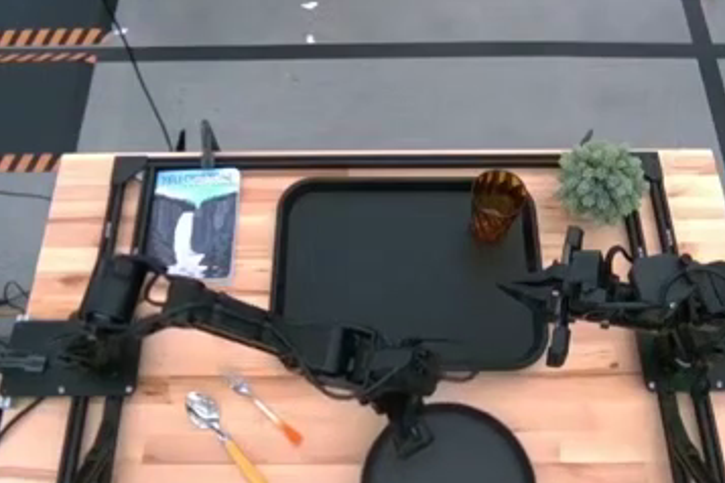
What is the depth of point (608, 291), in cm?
78.4
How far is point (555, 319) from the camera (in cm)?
80.0
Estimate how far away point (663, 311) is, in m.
0.723
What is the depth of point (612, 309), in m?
0.772
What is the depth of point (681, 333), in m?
0.920
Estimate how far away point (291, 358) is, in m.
0.755
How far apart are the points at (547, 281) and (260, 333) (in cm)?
36.1
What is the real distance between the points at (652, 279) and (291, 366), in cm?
42.2
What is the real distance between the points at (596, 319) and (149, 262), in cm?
53.1
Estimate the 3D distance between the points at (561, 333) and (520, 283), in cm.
9.6
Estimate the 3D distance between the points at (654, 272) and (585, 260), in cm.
7.6
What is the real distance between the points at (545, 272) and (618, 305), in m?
0.095
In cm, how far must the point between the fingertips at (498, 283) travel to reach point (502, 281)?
0.7
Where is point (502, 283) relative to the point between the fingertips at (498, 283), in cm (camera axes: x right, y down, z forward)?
0.4, 0.0, -0.8
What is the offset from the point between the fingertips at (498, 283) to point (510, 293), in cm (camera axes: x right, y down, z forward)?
1.5, 1.3, -0.6
